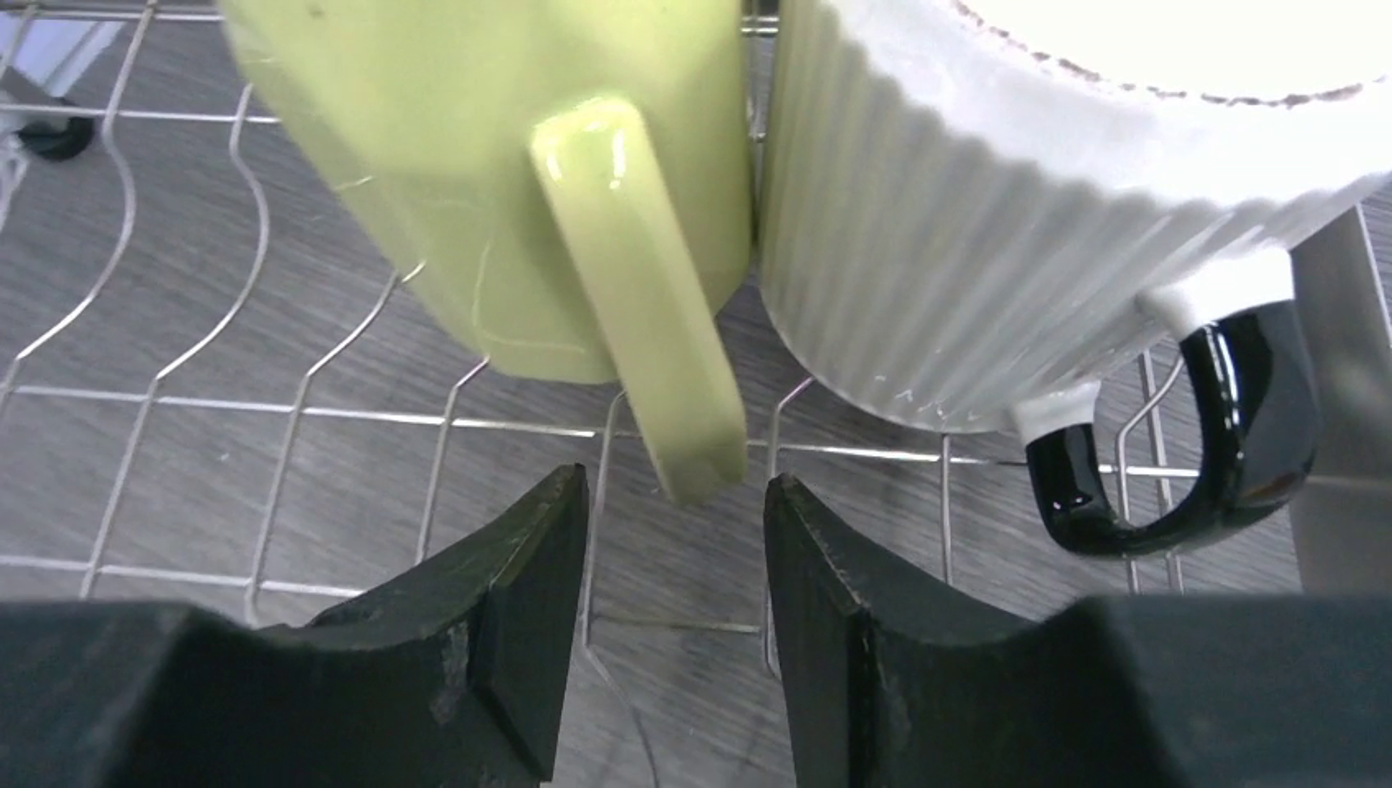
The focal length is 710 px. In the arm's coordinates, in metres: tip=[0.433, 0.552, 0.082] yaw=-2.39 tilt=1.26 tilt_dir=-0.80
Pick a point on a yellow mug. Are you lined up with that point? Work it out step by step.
Yellow mug: at (491, 163)
Going straight down, the gripper lands at: (673, 489)
Gap right in the picture ≈ -0.017 m
Gap up in the picture ≈ 0.024 m
Picture right, in the arm's axes = (cos(yaw), sin(yaw)) = (cos(-2.39), sin(-2.39)) = (-0.731, -0.683)
Picture up, in the arm's axes = (-sin(yaw), cos(yaw)) = (0.683, -0.731)
Move = gap right * picture right + gap up * picture up = -0.017 * (-0.731, -0.683) + 0.024 * (0.683, -0.731) = (0.029, -0.006) m
Target = tip + move = (0.433, 0.552) + (0.029, -0.006) = (0.462, 0.546) m
Distance to move = sqrt(0.029^2 + (-0.006)^2) = 0.030 m
Lined up (within 0.02 m)? 0.030 >= 0.02, so no
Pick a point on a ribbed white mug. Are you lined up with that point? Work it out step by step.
Ribbed white mug: at (1020, 214)
Going straight down, the gripper lands at: (673, 489)
Gap right in the picture ≈ 0.048 m
Gap up in the picture ≈ 0.014 m
Picture right, in the arm's axes = (cos(yaw), sin(yaw)) = (cos(-2.39), sin(-2.39)) = (-0.731, -0.683)
Picture up, in the arm's axes = (-sin(yaw), cos(yaw)) = (0.683, -0.731)
Move = gap right * picture right + gap up * picture up = 0.048 * (-0.731, -0.683) + 0.014 * (0.683, -0.731) = (-0.026, -0.043) m
Target = tip + move = (0.433, 0.552) + (-0.026, -0.043) = (0.407, 0.509) m
Distance to move = sqrt((-0.026)^2 + (-0.043)^2) = 0.050 m
Lined up (within 0.02 m)? 0.050 >= 0.02, so no
